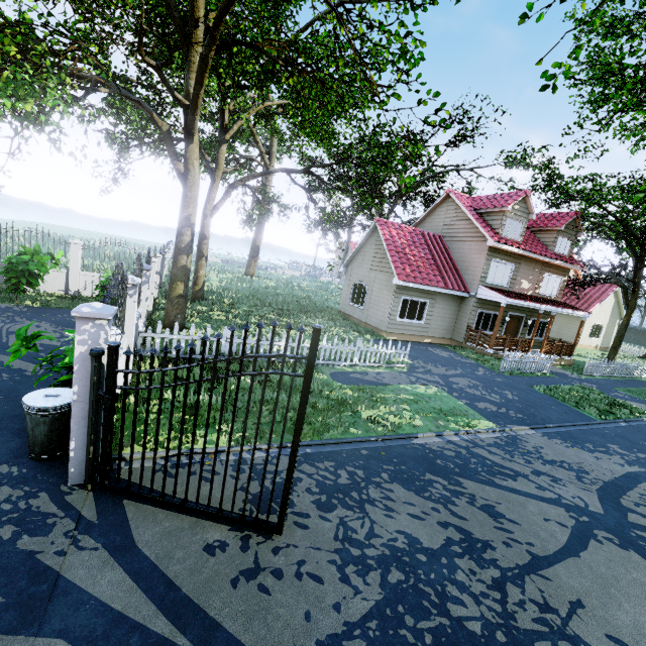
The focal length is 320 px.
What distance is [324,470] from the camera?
5965mm

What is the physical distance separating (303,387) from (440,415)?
6.86 meters

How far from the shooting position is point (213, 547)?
4.05 m

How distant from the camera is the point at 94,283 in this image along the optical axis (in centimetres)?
1527

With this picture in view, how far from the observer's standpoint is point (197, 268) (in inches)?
635

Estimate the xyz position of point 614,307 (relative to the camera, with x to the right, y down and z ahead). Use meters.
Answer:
(28.91, -1.55, 32.06)

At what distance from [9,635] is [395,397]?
8.79 metres

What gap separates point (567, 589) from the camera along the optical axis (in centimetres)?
441

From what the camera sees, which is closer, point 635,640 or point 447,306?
point 635,640

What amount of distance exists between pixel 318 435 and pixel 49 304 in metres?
13.2

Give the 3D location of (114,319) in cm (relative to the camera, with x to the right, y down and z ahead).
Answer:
(-376, -6, 582)

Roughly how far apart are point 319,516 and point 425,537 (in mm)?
1620

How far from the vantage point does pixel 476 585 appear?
4207mm

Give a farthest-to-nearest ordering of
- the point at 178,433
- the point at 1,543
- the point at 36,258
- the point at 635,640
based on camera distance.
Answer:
the point at 36,258 → the point at 178,433 → the point at 635,640 → the point at 1,543

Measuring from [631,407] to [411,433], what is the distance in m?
12.6

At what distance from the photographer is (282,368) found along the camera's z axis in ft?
13.0

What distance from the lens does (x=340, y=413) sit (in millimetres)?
8344

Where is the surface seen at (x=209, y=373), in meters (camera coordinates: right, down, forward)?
(-3.17, 1.42, 9.01)

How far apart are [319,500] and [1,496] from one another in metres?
4.28

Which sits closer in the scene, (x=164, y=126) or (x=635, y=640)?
(x=635, y=640)

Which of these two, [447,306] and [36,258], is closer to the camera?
[36,258]

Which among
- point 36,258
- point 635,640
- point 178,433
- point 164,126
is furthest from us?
point 36,258

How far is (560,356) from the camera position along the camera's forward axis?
2059 cm
